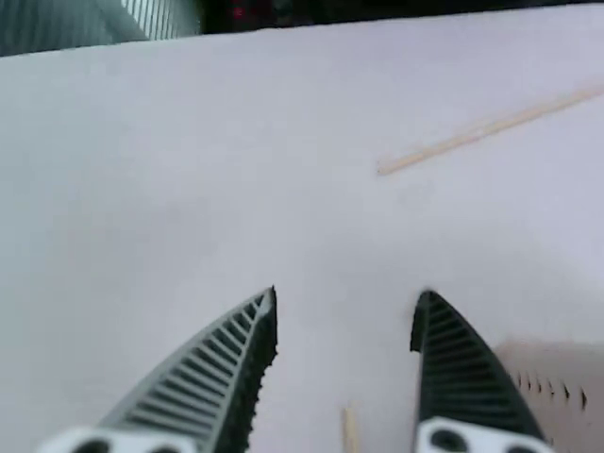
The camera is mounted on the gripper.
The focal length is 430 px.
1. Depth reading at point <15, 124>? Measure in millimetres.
399
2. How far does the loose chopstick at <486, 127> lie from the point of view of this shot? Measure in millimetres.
328
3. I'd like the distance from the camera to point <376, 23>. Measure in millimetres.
368
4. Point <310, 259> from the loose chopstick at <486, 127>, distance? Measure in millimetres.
169
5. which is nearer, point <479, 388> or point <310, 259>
point <479, 388>
